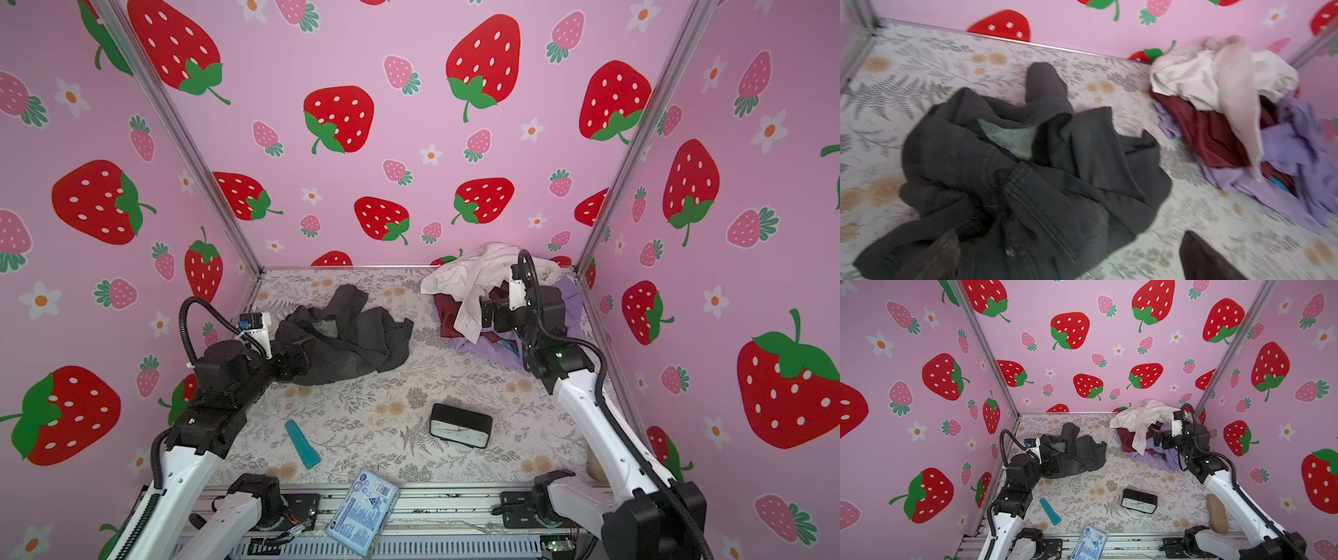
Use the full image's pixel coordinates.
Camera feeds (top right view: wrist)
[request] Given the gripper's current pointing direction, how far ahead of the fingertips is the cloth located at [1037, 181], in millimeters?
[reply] 101 millimeters
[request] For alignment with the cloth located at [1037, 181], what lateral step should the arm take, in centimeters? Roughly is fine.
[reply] left 3 centimeters
